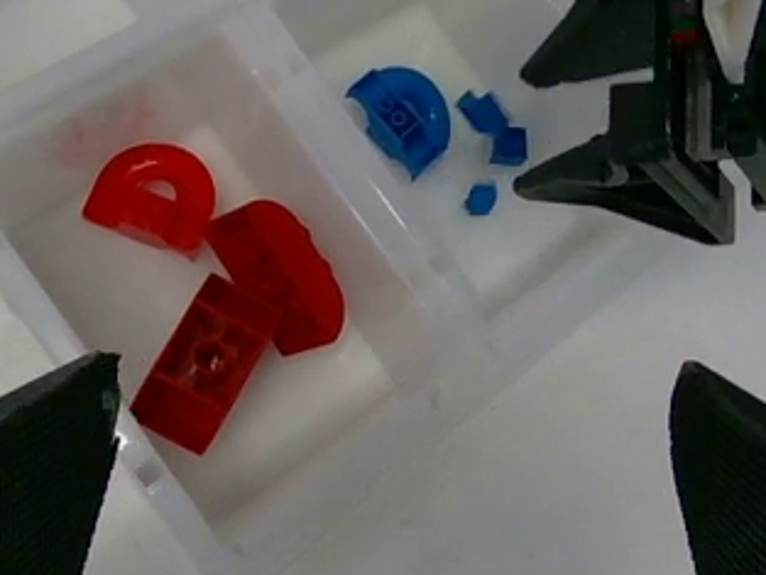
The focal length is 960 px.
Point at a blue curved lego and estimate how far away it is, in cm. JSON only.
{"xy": [407, 108], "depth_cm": 42.1}
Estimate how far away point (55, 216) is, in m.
0.384
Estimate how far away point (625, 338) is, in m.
0.449
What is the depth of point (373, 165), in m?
0.347
